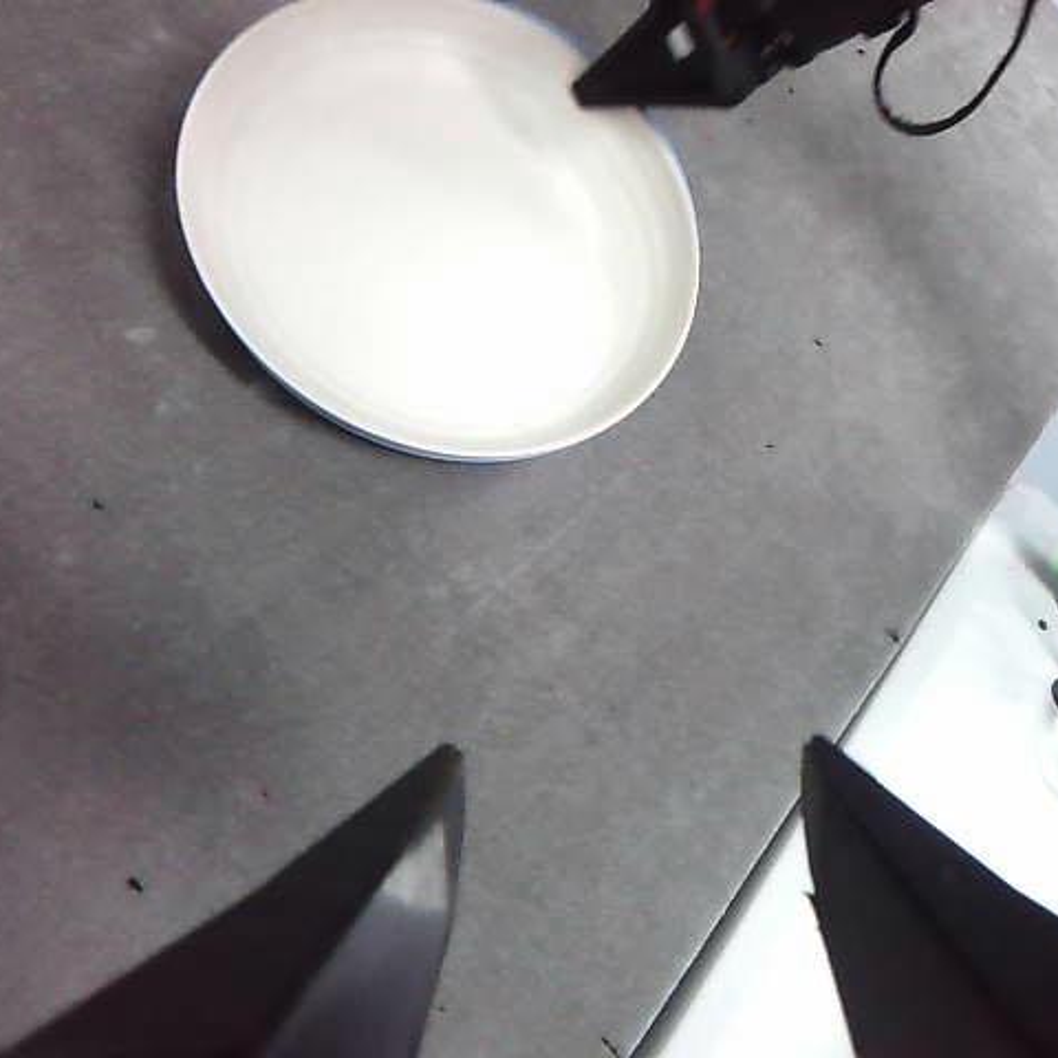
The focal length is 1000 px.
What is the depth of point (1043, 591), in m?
0.522
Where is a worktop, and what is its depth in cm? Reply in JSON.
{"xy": [247, 616], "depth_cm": 33.7}
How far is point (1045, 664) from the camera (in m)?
0.499
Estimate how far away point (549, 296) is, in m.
0.450
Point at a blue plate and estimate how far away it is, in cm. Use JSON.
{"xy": [433, 446], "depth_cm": 37.4}
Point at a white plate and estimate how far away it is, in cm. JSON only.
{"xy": [433, 219], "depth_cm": 43.8}
